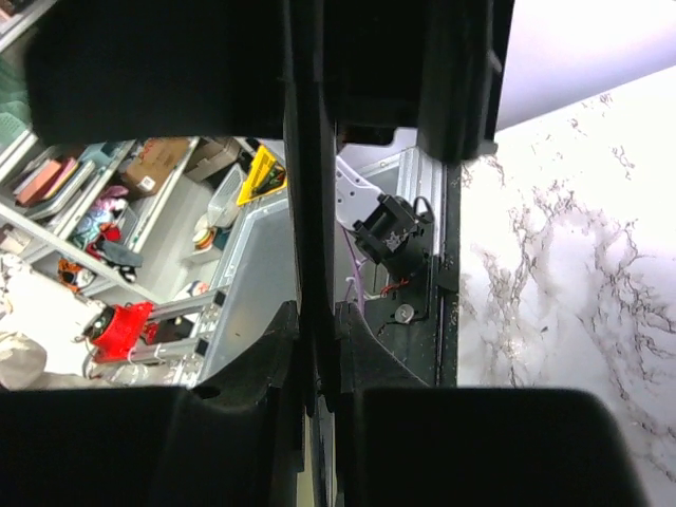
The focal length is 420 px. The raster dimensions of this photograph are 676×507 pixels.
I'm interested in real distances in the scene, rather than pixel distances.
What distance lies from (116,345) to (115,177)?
1469 mm

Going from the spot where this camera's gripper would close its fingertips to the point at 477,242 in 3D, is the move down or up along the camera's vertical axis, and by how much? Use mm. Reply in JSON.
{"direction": "up", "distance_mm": 39}

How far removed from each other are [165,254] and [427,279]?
7.375ft

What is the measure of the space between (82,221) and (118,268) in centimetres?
27.6

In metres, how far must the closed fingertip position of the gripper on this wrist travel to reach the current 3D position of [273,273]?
0.74

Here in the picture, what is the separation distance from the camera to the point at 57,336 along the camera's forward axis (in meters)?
0.97

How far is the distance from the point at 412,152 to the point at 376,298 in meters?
0.33

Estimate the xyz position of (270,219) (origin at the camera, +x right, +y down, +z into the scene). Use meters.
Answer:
(-0.170, -0.089, 1.011)

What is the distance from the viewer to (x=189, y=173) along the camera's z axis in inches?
110.13

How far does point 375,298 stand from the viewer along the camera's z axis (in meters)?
0.66

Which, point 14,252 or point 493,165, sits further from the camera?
point 14,252

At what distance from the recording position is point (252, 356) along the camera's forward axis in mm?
93

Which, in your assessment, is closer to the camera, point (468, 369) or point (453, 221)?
point (468, 369)

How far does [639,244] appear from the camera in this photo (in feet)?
1.54

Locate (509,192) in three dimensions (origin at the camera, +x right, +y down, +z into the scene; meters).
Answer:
(0.255, -0.095, 0.625)

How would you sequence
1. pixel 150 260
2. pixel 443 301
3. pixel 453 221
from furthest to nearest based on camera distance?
pixel 150 260 → pixel 453 221 → pixel 443 301

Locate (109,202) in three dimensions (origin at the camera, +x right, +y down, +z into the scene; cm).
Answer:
(-116.6, -26.9, 207.2)

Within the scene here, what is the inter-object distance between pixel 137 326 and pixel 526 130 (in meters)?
0.97

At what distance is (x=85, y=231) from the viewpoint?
6.407ft

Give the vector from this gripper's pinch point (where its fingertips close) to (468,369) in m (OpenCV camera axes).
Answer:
(0.163, 0.120, 0.359)

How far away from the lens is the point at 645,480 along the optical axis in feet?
1.17

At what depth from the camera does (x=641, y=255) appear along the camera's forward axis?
0.46 metres

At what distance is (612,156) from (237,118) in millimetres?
603

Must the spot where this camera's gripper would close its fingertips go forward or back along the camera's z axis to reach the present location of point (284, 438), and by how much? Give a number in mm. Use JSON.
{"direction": "back", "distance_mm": 82}

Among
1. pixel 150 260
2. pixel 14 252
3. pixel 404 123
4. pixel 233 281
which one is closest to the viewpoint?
pixel 404 123

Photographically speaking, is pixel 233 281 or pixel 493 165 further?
pixel 233 281

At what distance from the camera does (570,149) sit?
1.978 ft
